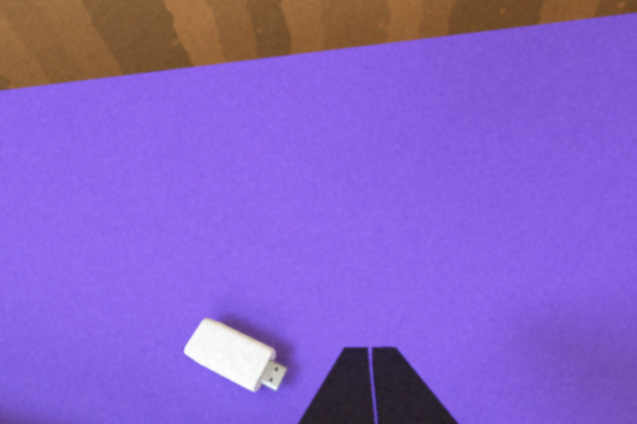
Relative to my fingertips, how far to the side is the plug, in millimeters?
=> 45 left
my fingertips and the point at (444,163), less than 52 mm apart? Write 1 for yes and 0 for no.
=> 0
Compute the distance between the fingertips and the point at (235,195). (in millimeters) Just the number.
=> 119
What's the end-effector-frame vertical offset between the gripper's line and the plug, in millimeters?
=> 28 down
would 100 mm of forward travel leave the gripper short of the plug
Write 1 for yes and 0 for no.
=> 0
